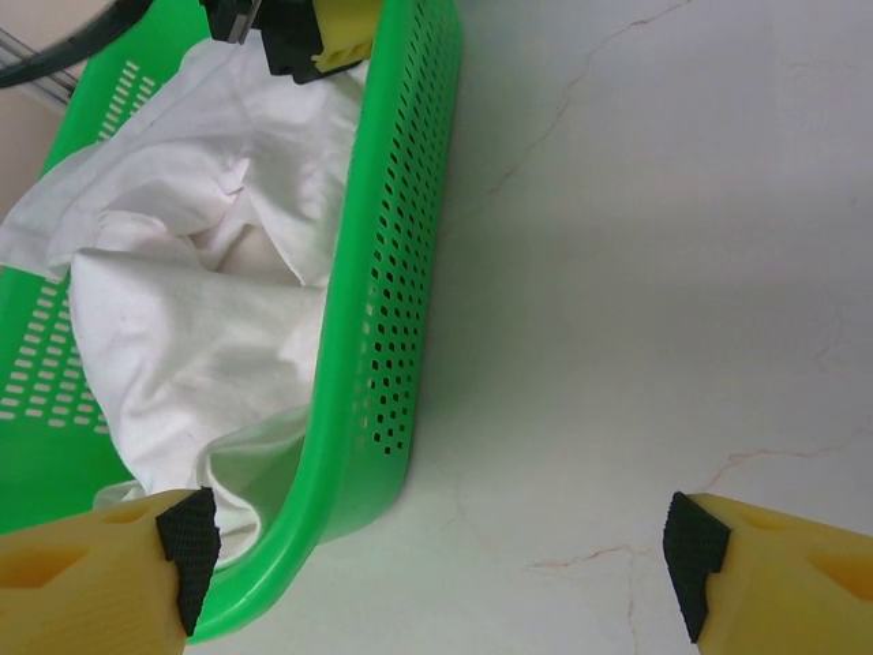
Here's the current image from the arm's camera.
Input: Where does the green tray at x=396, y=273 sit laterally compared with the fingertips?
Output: left 1.7 cm
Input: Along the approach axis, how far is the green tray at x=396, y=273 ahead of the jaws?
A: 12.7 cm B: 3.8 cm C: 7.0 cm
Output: A: 12.7 cm
